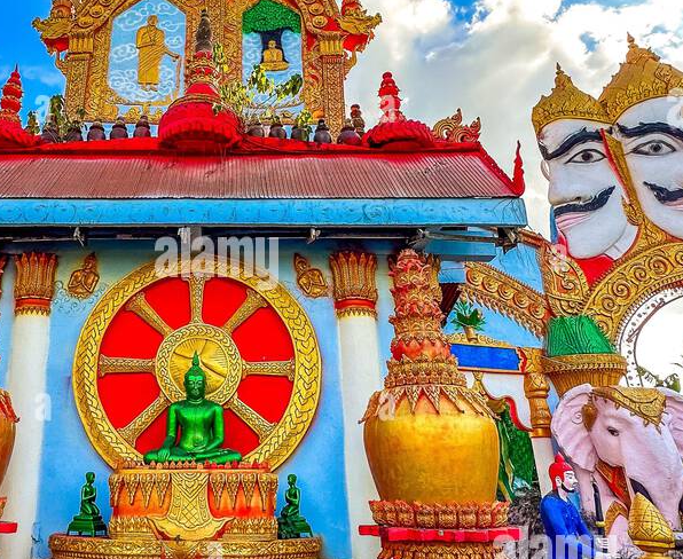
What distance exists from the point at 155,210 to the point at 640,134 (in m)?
11.4

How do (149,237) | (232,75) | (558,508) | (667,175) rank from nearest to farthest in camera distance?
(558,508)
(149,237)
(232,75)
(667,175)

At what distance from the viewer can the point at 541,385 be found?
456 inches

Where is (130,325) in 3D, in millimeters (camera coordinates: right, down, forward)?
(-2811, 605, 7695)

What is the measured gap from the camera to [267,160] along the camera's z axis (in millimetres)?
8587

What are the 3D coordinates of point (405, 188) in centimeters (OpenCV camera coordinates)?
(69, -111, 798)

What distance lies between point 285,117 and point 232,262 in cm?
421

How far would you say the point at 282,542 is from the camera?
20.4 feet

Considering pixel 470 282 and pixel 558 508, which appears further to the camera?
pixel 470 282

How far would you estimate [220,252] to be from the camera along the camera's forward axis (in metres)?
8.05

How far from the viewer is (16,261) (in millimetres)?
7629

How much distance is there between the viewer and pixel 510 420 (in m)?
11.8

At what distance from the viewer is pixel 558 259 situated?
13.1m

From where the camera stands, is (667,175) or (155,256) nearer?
(155,256)

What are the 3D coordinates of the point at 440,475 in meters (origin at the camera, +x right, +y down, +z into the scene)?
(0.86, 1.84, 5.96)

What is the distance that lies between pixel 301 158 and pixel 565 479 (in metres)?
5.12

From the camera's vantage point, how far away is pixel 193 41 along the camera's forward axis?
11519 millimetres

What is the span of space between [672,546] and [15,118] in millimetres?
10669

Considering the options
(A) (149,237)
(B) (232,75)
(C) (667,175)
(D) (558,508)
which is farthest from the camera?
(C) (667,175)

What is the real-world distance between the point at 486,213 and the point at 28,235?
18.6ft

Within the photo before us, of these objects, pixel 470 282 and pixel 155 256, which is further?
pixel 470 282

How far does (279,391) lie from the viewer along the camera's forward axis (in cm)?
786

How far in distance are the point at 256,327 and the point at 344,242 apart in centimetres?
162
